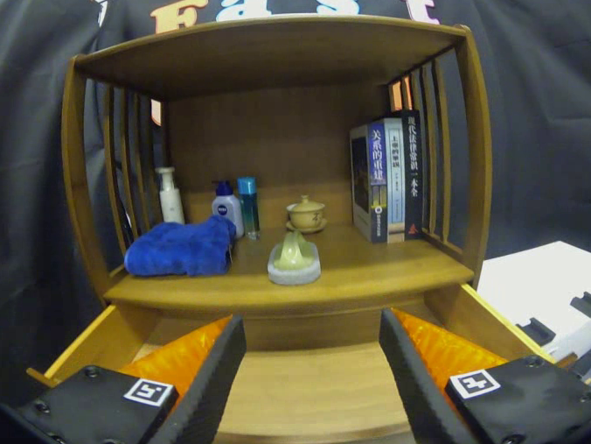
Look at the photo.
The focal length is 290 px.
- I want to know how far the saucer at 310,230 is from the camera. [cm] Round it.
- 62 centimetres
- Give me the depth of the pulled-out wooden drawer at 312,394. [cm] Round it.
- 31 centimetres
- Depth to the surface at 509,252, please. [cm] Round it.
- 101 centimetres
